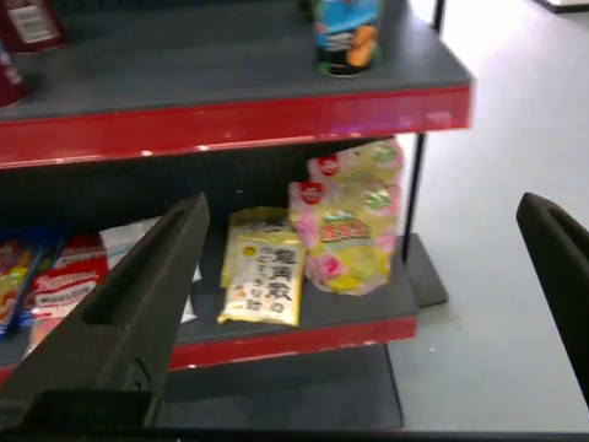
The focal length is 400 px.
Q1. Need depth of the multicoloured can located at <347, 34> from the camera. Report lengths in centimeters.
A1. The multicoloured can located at <347, 34> sits about 36cm away.

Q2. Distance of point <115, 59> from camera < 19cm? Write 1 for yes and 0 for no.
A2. 0

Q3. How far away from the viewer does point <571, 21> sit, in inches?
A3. 110in.

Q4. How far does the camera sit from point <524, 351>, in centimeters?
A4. Close to 117cm.

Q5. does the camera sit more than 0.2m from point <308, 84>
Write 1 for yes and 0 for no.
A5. 1

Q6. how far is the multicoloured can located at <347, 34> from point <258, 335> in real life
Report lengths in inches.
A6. Somewhere around 19in.

